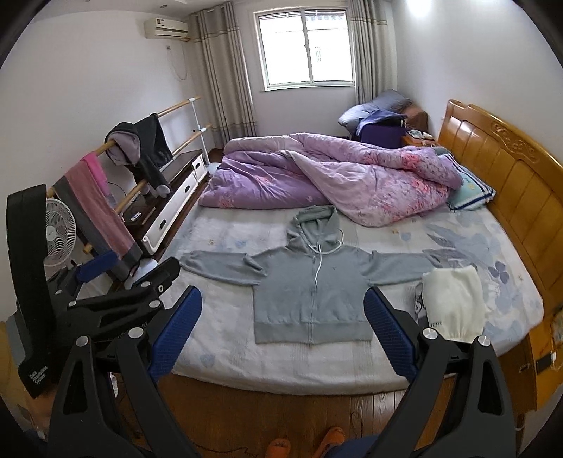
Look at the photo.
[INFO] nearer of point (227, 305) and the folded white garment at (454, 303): The folded white garment at (454, 303)
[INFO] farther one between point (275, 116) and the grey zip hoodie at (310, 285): Point (275, 116)
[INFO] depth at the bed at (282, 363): 61.0 centimeters
